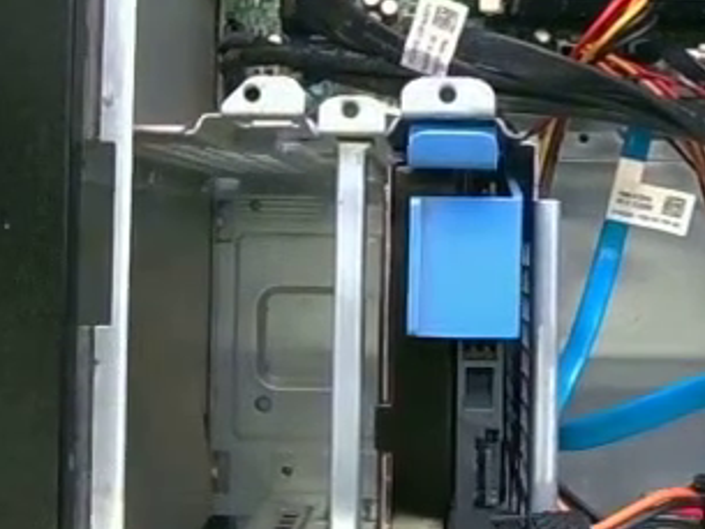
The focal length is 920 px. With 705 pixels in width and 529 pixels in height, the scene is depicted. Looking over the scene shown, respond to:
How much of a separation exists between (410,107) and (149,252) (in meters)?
0.106

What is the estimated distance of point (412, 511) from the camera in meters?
0.177

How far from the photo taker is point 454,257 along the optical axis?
0.556ft

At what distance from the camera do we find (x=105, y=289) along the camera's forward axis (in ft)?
0.539

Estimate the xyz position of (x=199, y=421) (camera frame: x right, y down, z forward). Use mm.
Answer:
(-49, 51, 310)

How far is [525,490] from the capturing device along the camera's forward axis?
17.9 centimetres

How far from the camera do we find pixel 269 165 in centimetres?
26.5

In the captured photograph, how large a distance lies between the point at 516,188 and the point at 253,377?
0.580 ft

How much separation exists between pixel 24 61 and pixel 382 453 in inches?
3.72

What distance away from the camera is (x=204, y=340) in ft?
1.054

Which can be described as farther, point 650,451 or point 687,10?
point 650,451

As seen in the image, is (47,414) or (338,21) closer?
(47,414)

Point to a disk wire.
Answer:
(646, 513)

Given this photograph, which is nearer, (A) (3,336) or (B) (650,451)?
(A) (3,336)

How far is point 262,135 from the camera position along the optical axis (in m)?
0.193

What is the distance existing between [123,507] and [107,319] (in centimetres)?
3.3

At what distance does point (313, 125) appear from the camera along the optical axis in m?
0.173

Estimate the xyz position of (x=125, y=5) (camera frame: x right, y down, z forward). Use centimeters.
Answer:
(-3.9, -4.5, 16.3)
